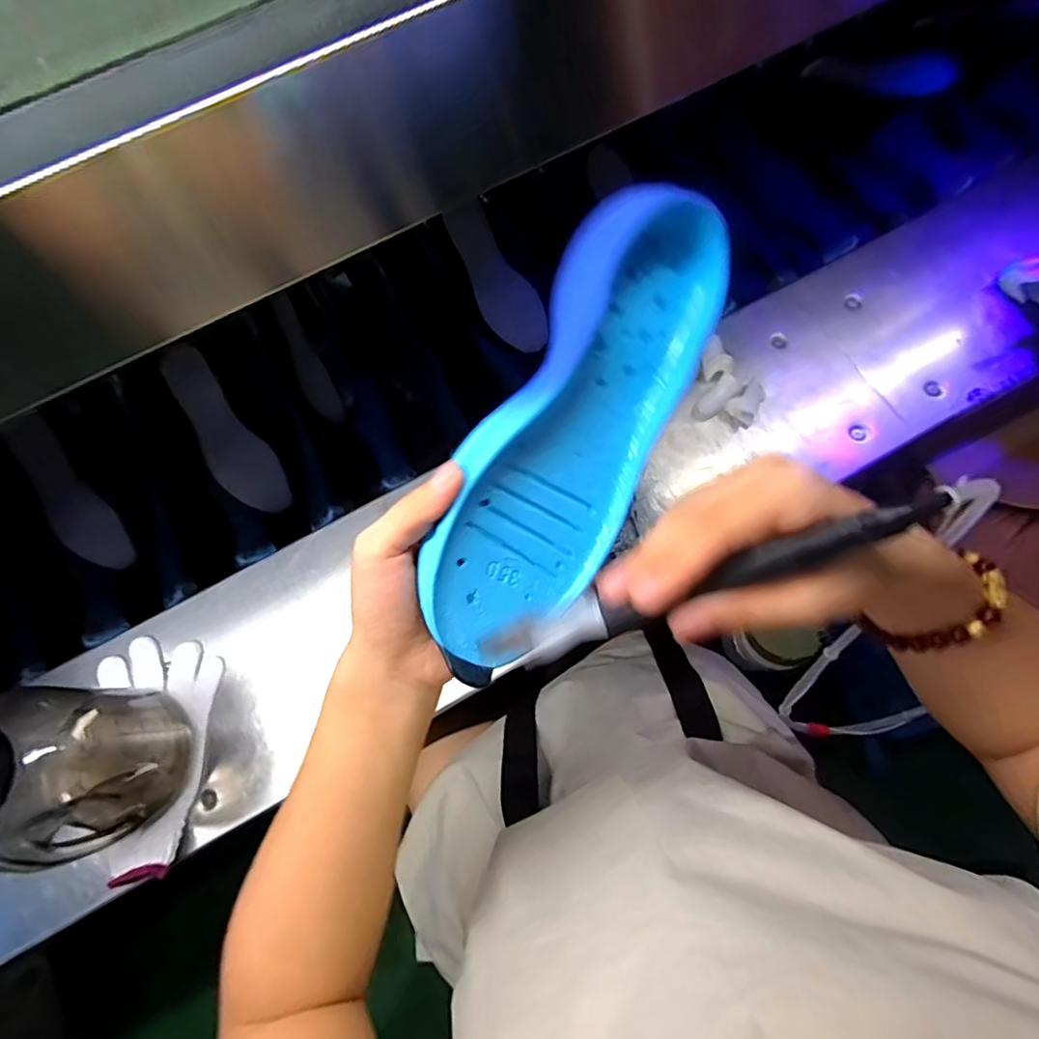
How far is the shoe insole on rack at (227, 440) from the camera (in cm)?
64.7
